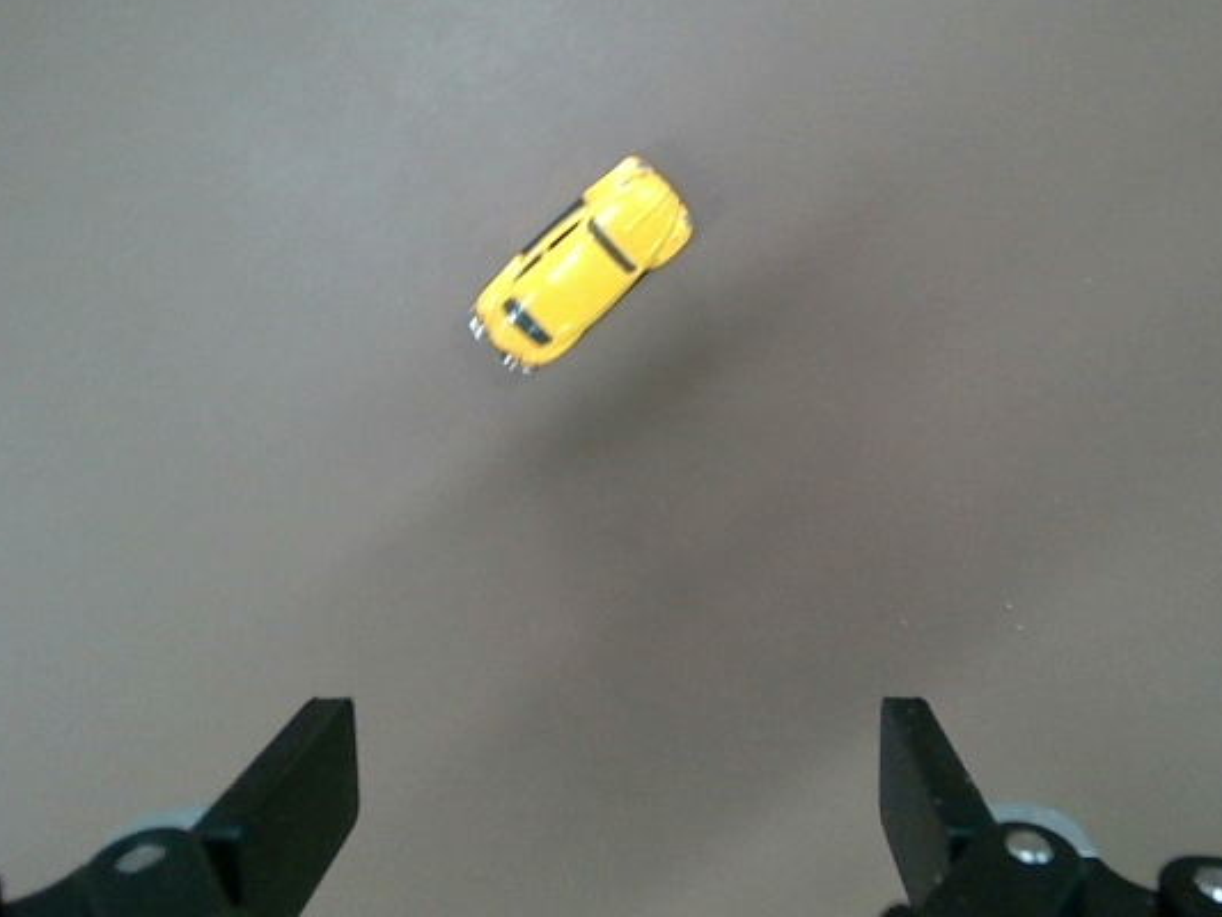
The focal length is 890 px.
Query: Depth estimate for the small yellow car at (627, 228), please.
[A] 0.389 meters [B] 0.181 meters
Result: A
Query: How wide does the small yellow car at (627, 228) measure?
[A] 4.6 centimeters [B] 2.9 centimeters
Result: A
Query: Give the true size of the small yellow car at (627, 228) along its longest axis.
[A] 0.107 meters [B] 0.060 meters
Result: A
